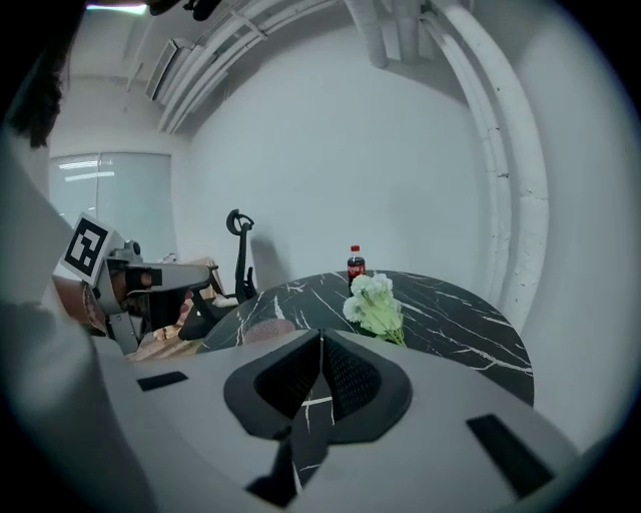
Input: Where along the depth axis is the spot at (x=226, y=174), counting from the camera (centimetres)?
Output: 123.5 cm
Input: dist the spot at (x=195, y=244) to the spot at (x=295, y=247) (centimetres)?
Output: 147.2 cm
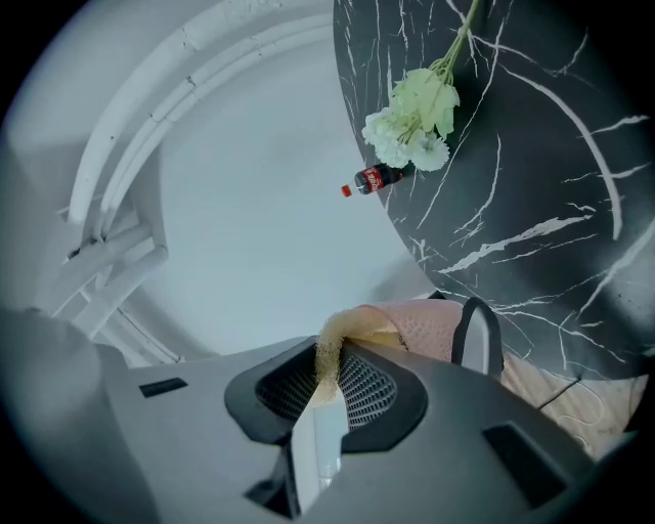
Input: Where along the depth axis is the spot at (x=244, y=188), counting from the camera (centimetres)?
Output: 67.8 cm
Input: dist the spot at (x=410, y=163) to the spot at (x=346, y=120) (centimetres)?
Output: 52.3 cm
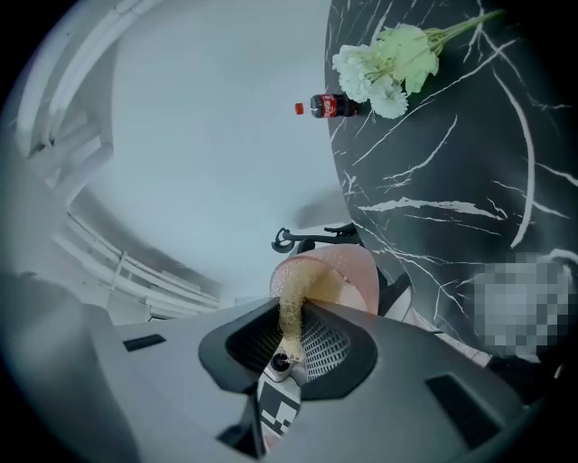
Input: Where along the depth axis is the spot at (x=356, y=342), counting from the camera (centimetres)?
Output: 4.7 cm
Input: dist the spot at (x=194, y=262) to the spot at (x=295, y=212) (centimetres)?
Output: 157.6 cm
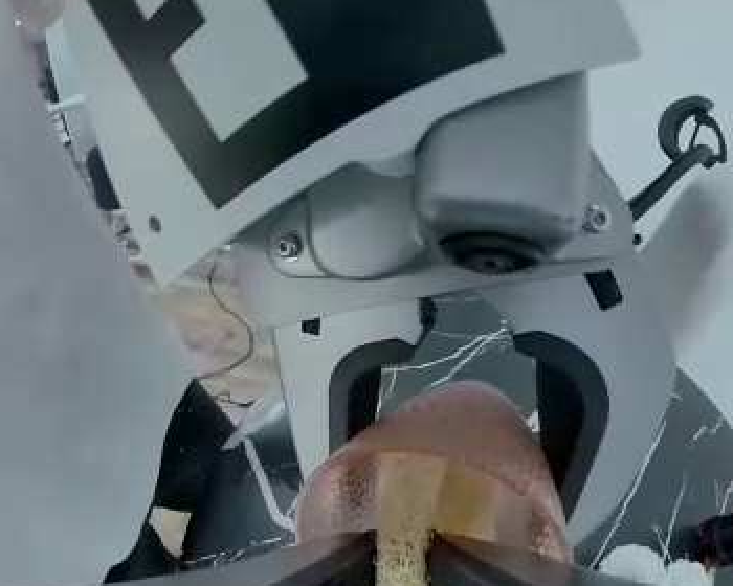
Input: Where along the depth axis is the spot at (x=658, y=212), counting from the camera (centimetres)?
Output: 90.3 cm
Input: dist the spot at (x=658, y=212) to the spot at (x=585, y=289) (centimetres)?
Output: 132.2 cm
